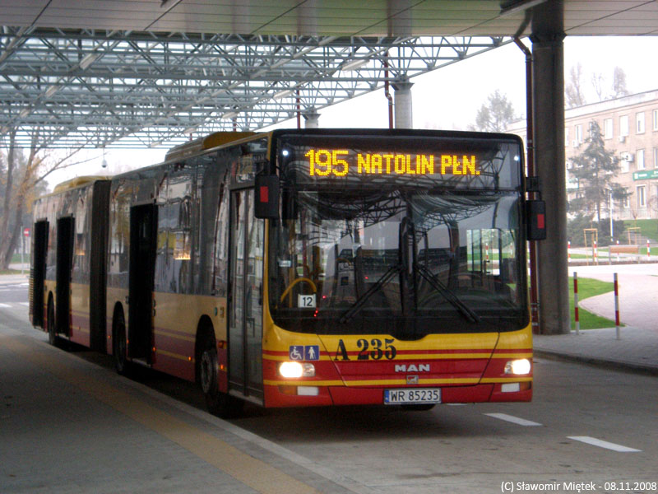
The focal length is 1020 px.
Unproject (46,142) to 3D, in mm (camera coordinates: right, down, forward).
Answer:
(-16400, -6087, 59031)

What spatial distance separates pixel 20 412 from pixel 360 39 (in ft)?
80.1

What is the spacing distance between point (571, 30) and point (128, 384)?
40.4ft

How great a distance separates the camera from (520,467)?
7938 millimetres

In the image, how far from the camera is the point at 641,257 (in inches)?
2357

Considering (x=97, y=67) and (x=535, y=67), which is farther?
(x=97, y=67)

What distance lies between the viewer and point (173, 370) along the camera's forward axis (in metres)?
12.4

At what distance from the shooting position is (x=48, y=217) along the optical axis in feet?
69.2

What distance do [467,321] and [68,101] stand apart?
41697mm

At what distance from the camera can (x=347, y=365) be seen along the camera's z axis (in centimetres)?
909

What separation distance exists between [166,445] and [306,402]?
52.5 inches

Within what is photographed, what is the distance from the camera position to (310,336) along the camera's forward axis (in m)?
9.04

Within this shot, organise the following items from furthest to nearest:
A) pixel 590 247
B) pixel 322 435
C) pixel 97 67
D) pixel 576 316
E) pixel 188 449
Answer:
pixel 590 247 → pixel 97 67 → pixel 576 316 → pixel 322 435 → pixel 188 449

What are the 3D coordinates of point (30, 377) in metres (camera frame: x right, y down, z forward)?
(-4.08, 1.78, 13.88)

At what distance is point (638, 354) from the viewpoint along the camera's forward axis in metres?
16.6

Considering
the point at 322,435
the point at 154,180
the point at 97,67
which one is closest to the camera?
the point at 322,435

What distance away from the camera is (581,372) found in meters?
15.2

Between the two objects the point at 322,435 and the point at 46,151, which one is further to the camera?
the point at 46,151

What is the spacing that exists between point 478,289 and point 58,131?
165 ft

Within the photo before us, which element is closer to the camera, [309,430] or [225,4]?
[309,430]

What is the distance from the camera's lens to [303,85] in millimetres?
43375

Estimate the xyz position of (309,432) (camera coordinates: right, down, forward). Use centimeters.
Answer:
(-19, 181, 991)

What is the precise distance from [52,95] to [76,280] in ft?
86.8
